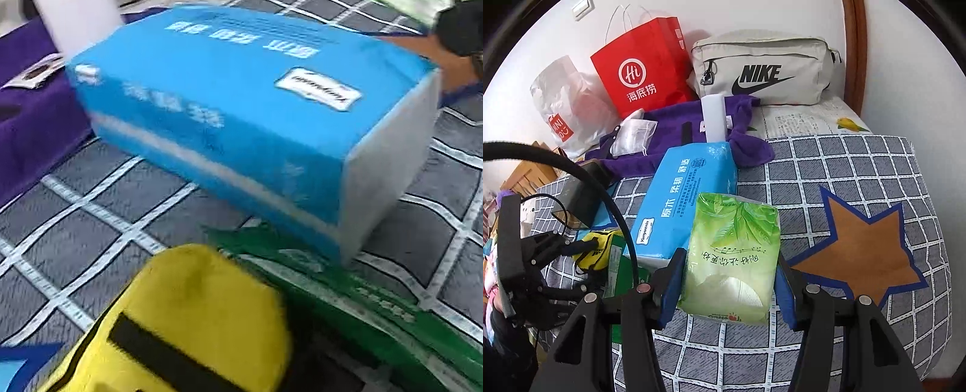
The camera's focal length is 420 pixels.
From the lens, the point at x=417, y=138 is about 0.163 m away.
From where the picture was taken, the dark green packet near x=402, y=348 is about 0.102 m away.
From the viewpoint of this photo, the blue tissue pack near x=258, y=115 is 0.135 m away.
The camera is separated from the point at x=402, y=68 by 0.152 m.
